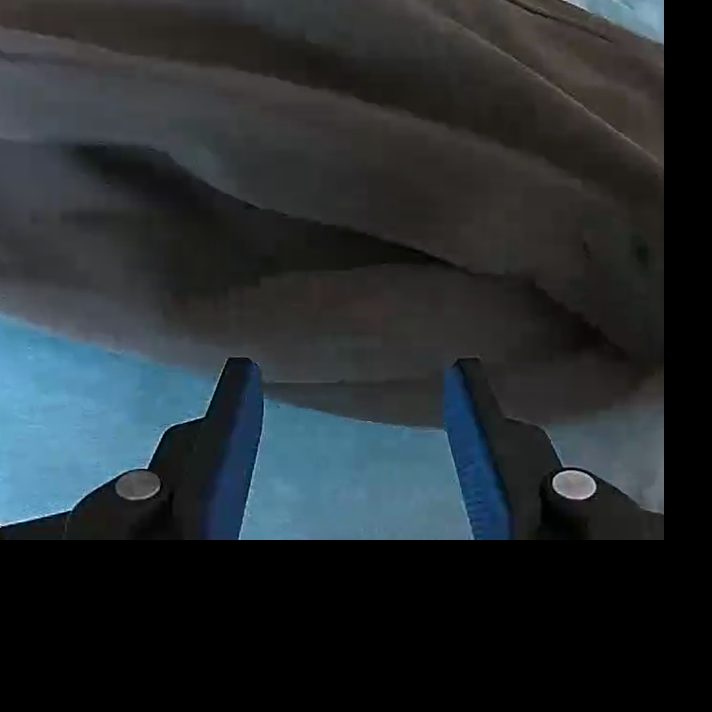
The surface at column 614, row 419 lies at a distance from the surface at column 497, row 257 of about 4.7 inches.
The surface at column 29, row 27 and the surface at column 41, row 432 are 4.5 inches apart.
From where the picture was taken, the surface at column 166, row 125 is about 6.0 inches away.
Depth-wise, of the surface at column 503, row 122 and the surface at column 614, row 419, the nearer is the surface at column 503, row 122.
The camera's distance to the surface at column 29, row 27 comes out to 5.7 inches.
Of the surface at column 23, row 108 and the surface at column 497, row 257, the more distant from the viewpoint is the surface at column 497, row 257.
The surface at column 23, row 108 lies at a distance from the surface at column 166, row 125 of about 1.6 inches.
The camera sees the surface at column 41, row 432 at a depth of 5.8 inches.
